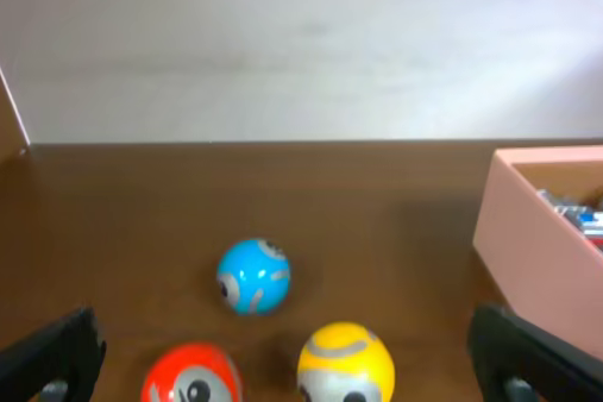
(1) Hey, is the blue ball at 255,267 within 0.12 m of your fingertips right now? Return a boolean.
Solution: False
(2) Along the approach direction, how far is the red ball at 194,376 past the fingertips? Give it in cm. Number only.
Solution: 7.2
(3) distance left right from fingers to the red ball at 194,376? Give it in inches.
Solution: left: 2.0
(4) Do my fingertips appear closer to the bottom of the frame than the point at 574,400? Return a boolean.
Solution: False
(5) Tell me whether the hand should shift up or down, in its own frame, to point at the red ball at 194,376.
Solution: down
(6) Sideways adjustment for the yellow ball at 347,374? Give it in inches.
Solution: right: 1.3
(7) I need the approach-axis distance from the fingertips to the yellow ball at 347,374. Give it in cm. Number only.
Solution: 7.5
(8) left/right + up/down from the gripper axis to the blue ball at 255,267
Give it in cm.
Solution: left: 2.5, down: 11.1
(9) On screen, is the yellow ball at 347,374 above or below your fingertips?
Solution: Below
